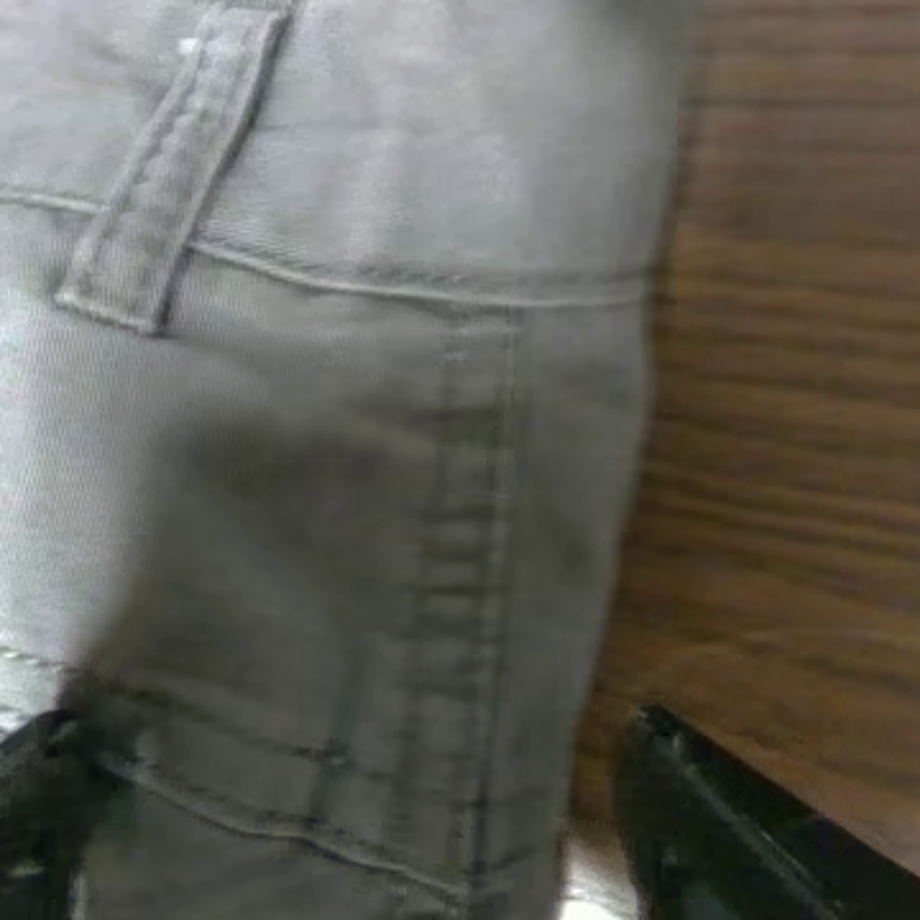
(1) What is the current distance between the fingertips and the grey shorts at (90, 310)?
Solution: Distance is 6.7 cm.
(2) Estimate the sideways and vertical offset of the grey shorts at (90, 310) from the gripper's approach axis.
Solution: Move 3.5 cm left and 4.1 cm up.
